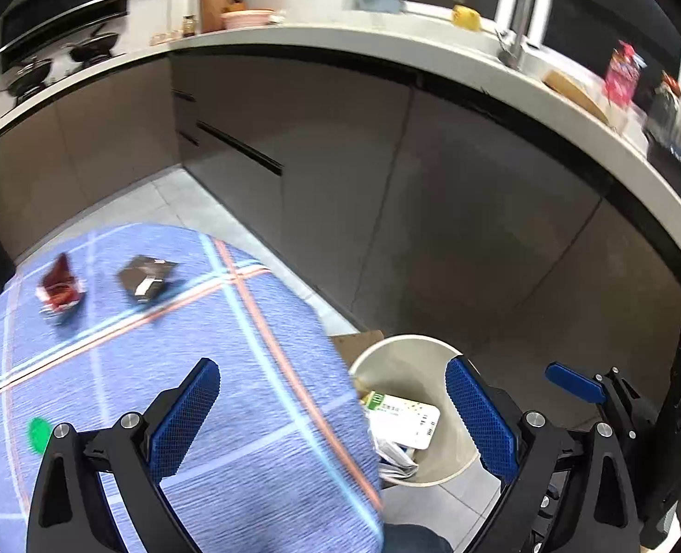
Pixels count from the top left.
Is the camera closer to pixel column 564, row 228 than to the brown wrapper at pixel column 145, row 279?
No
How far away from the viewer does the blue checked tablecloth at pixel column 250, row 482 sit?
14.7 cm
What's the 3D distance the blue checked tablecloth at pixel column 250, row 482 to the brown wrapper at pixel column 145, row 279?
19.0 cm
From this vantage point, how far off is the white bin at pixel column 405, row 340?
35.1 cm
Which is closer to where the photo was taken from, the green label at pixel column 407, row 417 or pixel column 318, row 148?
The green label at pixel column 407, row 417
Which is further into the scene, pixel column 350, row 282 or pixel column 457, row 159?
Pixel column 350, row 282
